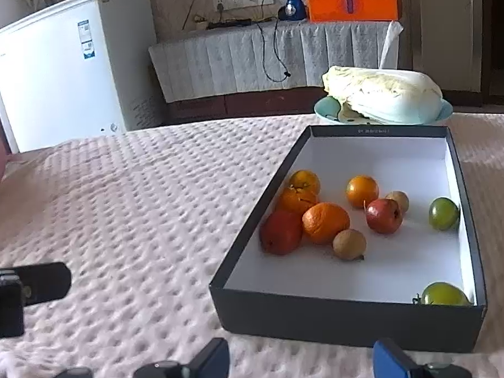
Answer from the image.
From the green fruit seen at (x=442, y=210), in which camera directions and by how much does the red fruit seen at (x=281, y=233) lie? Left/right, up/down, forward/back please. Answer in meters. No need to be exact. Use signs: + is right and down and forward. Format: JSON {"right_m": -0.14, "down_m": 0.02, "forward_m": -0.01}
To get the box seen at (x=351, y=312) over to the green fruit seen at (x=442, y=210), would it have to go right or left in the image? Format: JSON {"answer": "right"}
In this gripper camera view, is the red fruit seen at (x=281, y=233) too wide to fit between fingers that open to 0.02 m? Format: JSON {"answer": true}
